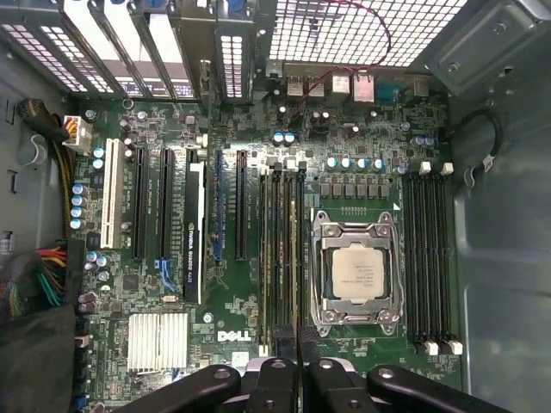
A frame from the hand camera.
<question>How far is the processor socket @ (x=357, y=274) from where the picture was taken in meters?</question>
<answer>0.279</answer>
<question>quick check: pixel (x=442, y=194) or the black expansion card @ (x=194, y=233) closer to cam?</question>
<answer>black expansion card @ (x=194, y=233)</answer>
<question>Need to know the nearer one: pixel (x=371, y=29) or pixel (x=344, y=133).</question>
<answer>pixel (x=371, y=29)</answer>
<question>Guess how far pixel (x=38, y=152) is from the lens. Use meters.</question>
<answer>0.226</answer>
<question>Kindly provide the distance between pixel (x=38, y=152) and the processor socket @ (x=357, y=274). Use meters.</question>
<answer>0.249</answer>
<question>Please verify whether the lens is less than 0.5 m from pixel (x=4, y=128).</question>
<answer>Yep</answer>
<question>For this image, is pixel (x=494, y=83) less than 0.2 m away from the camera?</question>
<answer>Nope</answer>
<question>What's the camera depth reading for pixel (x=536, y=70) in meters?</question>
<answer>0.211</answer>
